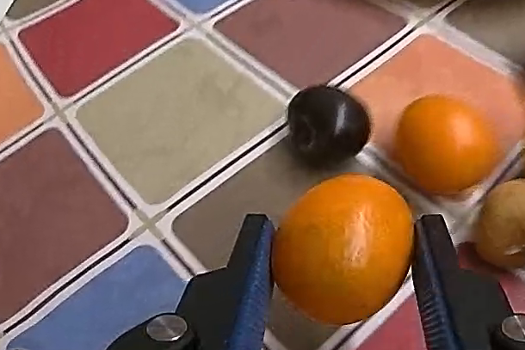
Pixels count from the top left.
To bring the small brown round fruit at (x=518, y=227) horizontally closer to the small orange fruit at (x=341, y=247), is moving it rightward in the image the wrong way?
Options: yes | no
yes
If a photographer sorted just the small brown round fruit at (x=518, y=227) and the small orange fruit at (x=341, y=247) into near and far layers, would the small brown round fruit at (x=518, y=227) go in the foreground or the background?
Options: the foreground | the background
the background
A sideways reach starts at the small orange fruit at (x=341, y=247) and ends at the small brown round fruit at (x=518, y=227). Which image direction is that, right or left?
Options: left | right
right
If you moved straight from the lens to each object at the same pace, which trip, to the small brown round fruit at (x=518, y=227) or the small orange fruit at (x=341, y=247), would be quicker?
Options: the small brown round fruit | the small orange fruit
the small orange fruit
